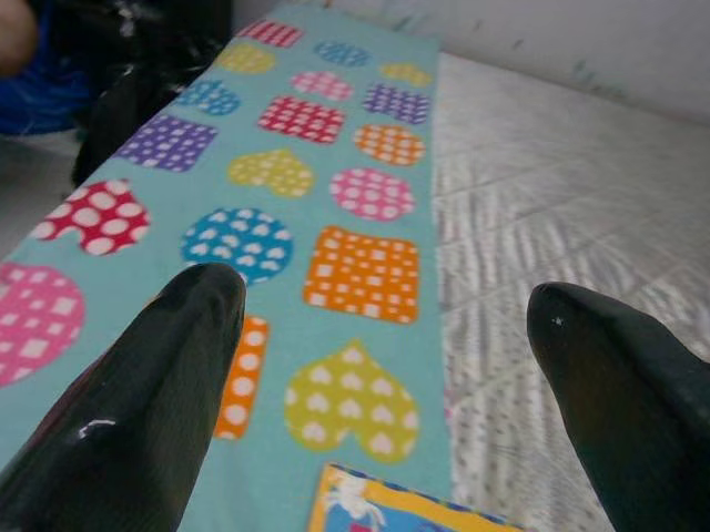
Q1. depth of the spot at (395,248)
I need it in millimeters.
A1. The spot at (395,248) sits about 593 mm away.

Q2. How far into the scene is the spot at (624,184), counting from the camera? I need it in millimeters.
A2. Around 884 mm.

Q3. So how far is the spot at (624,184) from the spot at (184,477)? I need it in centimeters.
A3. It comes to 100 cm.

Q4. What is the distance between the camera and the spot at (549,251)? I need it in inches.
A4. Maybe 26 in.

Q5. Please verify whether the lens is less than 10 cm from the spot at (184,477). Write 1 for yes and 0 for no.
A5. 1

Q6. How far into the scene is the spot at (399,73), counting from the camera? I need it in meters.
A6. Around 1.01 m.

